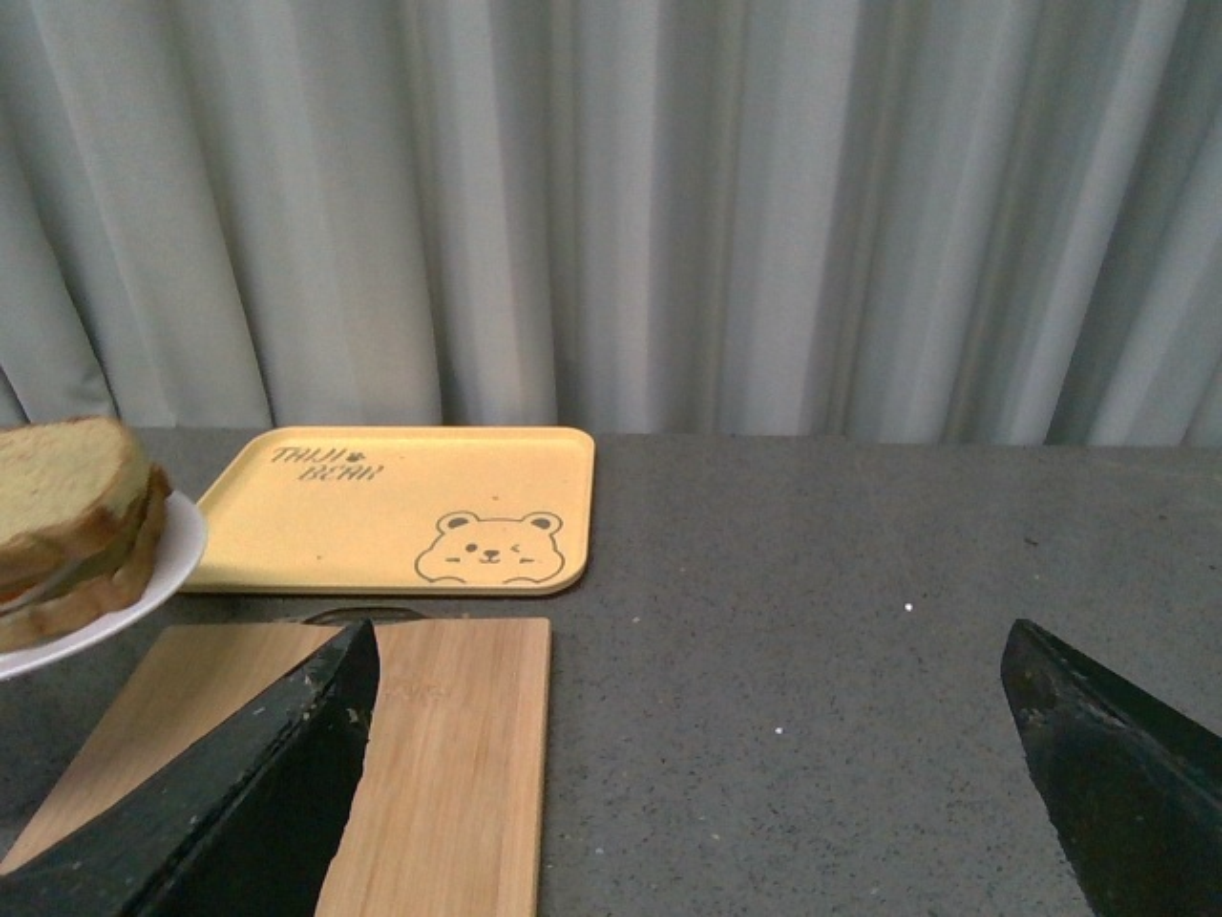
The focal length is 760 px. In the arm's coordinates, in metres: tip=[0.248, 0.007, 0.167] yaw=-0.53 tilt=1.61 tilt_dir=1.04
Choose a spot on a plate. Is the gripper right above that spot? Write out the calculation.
Plate: pixel (163, 574)
Where the gripper would land: below the image
Gap right in the image ~ -0.237 m
Gap up in the image ~ 0.227 m
Image right, in the arm's axes = (cos(yaw), sin(yaw)) = (cos(-0.53), sin(-0.53)) = (0.863, -0.506)
Image up, in the arm's axes = (-sin(yaw), cos(yaw)) = (0.506, 0.863)
Move = gap right * image right + gap up * image up = -0.237 * (0.863, -0.506) + 0.227 * (0.506, 0.863) = (-0.090, 0.316) m
New position = tip + move = (0.248, 0.007) + (-0.090, 0.316) = (0.158, 0.323) m
Distance to move = sqrt((-0.090)**2 + 0.316**2) = 0.329 m
Lined up (within 0.02 m)? 0.329 >= 0.02, so no
